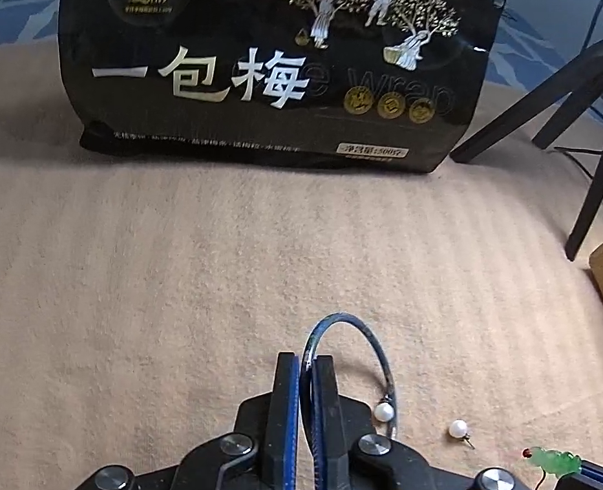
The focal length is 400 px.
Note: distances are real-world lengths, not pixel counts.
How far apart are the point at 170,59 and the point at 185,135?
0.048 m

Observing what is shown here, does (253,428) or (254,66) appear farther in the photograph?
(254,66)

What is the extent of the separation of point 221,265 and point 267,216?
0.131ft

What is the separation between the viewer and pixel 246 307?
0.182 meters

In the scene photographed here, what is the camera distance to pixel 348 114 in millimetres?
210

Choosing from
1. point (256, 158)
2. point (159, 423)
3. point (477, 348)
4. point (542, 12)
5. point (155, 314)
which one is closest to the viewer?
point (159, 423)

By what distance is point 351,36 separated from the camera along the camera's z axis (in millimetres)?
186

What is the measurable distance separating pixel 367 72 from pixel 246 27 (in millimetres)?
68

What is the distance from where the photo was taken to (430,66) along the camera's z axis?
0.200m

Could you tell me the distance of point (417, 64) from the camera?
0.198 metres

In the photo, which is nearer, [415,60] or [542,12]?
[415,60]

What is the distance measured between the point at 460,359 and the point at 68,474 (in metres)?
0.192

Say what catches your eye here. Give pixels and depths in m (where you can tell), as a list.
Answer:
- bangle (351, 339)
- blanket (41, 278): 0.166 m

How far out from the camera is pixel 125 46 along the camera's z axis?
0.165m

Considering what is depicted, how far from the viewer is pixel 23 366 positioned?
14.1cm

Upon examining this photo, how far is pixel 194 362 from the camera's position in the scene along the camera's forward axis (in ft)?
0.533

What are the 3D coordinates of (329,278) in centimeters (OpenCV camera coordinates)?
(1.4, 1.7, 20.0)

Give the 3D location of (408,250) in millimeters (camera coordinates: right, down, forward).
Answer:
(60, 3, 221)
